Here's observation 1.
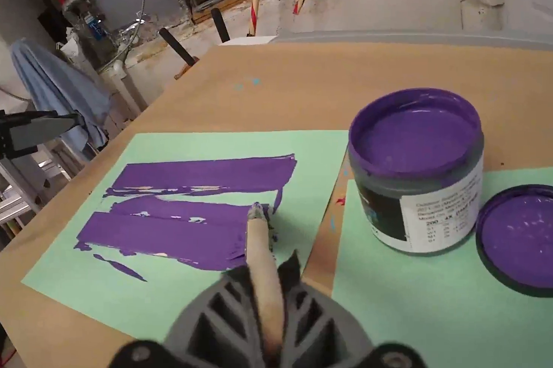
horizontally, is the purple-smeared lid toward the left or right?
Right.

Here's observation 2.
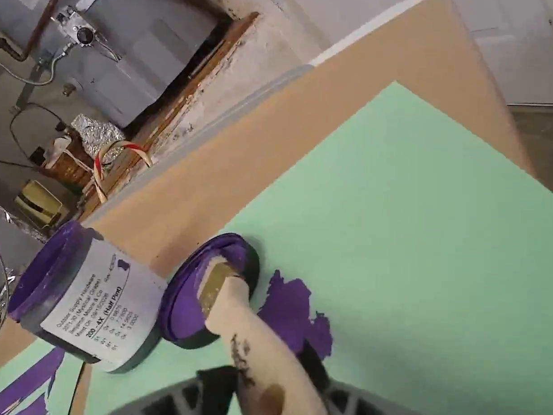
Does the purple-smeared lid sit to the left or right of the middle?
Left.

